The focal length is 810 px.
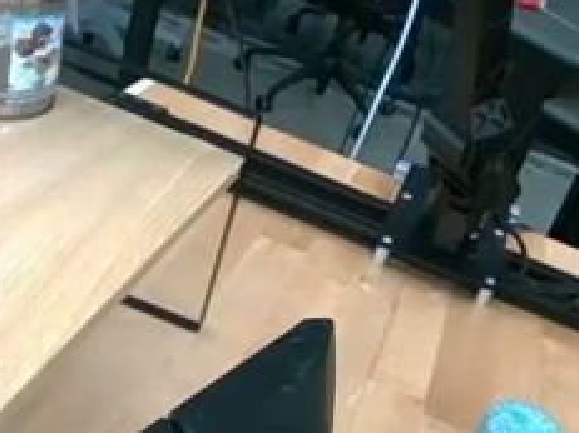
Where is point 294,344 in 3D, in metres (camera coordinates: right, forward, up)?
(0.001, 0.096, -0.015)

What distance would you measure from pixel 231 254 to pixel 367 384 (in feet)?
0.586

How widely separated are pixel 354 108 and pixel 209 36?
0.726m

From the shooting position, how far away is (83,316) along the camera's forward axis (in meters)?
0.382

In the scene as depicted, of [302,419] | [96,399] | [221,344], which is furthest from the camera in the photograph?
[221,344]

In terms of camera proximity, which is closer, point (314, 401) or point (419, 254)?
point (314, 401)

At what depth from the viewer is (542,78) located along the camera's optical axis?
1.159 meters

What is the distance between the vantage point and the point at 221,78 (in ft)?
10.504

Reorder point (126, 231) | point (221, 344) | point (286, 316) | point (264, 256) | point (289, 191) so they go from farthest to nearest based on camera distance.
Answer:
1. point (289, 191)
2. point (264, 256)
3. point (286, 316)
4. point (221, 344)
5. point (126, 231)

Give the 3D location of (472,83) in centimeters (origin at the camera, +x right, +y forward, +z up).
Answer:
(15.8, 68.2, 11.4)

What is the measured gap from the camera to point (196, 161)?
1.776 ft

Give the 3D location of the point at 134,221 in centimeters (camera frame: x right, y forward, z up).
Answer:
(-8.3, 46.0, -0.3)

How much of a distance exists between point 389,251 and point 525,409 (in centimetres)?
23.4

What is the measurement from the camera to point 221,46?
3.473 m

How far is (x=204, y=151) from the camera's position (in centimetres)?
55.6

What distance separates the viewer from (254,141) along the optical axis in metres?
0.902

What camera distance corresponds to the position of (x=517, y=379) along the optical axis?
2.219ft

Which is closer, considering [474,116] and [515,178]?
[474,116]

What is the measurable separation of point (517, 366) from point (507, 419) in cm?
13.4

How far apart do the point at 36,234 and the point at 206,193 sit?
0.379 feet

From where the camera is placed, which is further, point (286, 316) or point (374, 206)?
point (374, 206)

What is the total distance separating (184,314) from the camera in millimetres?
634

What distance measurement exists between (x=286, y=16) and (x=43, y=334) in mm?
3311
